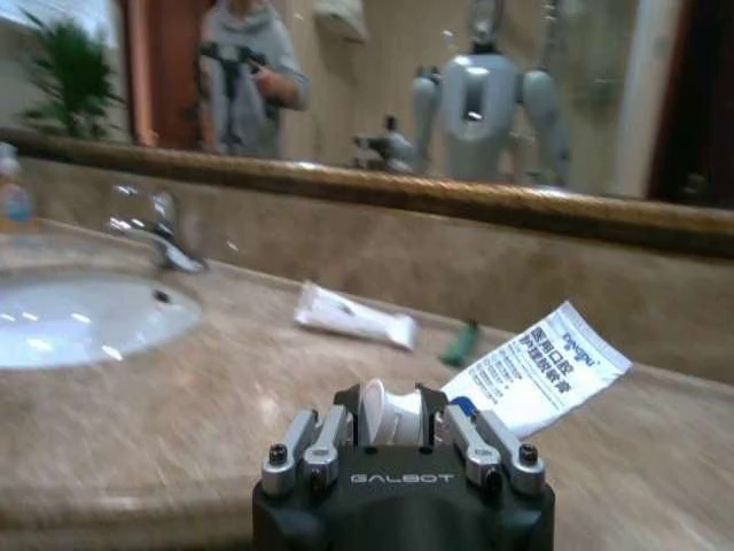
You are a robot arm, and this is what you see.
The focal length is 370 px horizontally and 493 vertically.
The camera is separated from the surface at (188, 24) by 203.8 centimeters.
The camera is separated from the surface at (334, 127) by 262.9 centimeters.
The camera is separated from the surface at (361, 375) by 46.1 centimeters.
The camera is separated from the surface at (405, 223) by 64.9 centimeters.
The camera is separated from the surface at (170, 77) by 210.9 centimeters.
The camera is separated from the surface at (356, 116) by 285.0 centimeters.
